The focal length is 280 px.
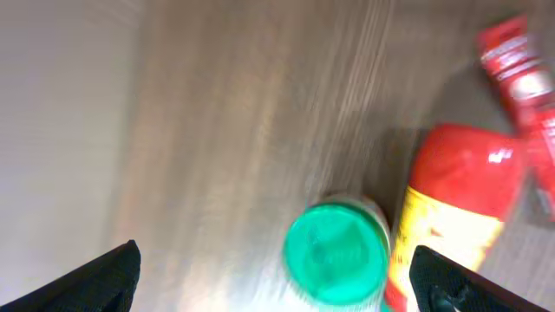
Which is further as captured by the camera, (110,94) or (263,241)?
(110,94)

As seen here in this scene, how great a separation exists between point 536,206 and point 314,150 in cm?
16.8

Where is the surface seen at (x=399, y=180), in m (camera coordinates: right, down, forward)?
(0.104, 0.021, 0.234)

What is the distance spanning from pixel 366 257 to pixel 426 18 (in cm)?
19.5

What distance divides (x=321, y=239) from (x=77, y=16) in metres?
0.377

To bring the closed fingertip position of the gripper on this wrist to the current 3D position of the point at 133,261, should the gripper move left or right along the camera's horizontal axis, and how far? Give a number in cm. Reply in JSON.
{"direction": "left", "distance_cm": 4.7}

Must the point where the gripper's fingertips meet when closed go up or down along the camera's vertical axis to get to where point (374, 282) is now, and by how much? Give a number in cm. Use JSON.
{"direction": "down", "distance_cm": 4.2}

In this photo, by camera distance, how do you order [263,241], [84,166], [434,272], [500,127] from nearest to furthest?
1. [434,272]
2. [500,127]
3. [263,241]
4. [84,166]

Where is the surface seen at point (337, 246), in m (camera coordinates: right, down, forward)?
(0.039, 0.057, 0.176)

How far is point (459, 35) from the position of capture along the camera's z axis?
0.219 meters

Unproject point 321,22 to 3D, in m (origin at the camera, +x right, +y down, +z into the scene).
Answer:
(0.043, -0.124, 0.260)

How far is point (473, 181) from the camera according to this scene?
0.167 metres

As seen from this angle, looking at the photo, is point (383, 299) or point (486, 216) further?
point (383, 299)

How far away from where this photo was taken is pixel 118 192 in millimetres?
359

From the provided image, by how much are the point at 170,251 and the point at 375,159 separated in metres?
0.250

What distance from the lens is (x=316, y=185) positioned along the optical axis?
261 millimetres

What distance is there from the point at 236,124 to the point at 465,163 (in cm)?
20.3

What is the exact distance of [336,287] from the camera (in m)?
0.175

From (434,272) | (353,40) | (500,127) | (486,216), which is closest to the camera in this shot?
(434,272)

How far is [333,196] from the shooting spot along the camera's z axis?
25.4 cm

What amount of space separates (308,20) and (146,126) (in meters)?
0.223

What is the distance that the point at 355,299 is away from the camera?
17.2cm

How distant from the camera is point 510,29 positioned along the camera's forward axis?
20.1 centimetres

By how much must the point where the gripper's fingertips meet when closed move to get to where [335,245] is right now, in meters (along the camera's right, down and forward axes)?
(0.038, 0.022, 0.081)

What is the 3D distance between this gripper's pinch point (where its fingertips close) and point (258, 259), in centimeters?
20.1

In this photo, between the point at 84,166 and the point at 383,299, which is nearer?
the point at 383,299

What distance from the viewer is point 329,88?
10.13 inches
